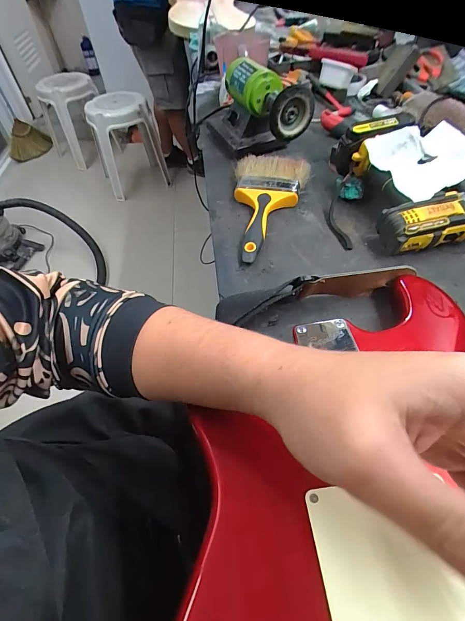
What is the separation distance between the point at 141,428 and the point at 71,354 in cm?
22.5

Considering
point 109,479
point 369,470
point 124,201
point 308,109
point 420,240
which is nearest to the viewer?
point 369,470

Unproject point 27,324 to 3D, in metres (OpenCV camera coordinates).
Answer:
(-0.166, 0.012, 0.265)

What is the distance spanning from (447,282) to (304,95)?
1.147ft

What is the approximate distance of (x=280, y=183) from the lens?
525 mm

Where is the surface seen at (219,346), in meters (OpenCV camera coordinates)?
(-0.008, 0.023, 0.209)

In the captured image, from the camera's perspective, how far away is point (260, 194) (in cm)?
50.7

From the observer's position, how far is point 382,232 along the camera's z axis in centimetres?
43.6

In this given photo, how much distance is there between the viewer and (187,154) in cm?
195.5

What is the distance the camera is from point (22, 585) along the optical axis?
0.162 meters

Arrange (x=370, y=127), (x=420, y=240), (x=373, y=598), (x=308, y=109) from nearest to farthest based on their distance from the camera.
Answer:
1. (x=373, y=598)
2. (x=420, y=240)
3. (x=370, y=127)
4. (x=308, y=109)

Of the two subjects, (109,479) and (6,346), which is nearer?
(6,346)

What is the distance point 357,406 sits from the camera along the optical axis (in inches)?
5.27

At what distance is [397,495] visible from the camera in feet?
0.378

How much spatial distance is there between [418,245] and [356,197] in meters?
0.132

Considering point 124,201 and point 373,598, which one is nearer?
point 373,598

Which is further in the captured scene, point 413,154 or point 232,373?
point 413,154

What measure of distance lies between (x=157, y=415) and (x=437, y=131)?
1.942 ft

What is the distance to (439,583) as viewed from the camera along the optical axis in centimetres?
17.4

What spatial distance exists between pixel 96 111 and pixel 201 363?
208.7cm

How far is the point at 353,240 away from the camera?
46.3cm

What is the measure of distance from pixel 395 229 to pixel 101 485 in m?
0.446

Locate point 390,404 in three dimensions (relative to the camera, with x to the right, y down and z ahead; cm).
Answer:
(6.3, 3.8, 13.1)
